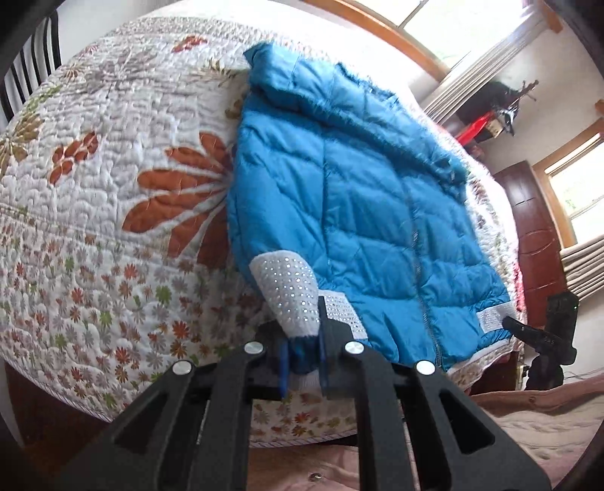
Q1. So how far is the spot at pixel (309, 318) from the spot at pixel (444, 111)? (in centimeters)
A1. ~249.1 cm.

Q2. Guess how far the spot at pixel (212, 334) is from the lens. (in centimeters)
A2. ~16.4 cm.

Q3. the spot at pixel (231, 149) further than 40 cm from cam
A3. No.

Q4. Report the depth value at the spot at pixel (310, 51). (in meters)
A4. ~0.423 m.

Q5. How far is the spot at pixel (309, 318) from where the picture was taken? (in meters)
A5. ~0.099 m.

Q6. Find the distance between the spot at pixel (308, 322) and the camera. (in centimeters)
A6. ~9.7 cm.

